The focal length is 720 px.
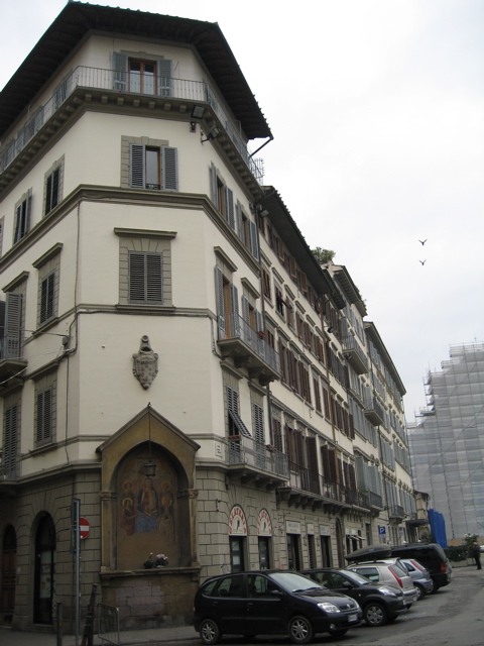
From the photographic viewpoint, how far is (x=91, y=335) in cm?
2119

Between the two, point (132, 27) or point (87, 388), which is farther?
point (132, 27)

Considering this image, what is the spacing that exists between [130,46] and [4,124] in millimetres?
7130

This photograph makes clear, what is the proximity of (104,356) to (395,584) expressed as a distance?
10.7 metres

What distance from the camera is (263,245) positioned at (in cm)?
3169

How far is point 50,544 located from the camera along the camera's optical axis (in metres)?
21.2

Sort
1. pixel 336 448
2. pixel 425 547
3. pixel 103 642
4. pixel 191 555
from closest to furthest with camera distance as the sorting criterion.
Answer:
pixel 103 642 → pixel 191 555 → pixel 425 547 → pixel 336 448

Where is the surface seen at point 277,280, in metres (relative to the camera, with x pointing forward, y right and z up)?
(33.41, 1.67, 2.00)

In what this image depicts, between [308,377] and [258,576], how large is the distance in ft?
68.1

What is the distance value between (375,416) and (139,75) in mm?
38549

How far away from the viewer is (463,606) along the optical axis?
73.3 ft

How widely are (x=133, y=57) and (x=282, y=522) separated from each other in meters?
18.2

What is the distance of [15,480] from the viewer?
23.0 m

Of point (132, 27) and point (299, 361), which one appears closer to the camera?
point (132, 27)

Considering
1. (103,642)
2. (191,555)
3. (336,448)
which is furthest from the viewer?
(336,448)

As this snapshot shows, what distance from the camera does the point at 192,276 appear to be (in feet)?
74.4

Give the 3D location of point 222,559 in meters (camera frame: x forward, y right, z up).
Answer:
(20.48, -0.56, -6.76)

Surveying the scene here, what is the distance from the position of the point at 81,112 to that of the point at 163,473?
39.8 ft

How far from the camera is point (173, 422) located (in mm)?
21000

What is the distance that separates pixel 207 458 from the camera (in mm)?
21031

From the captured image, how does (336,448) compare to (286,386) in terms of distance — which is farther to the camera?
(336,448)

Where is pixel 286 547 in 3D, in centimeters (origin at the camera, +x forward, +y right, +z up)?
(2847, 178, -891)

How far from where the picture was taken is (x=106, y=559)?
62.3ft
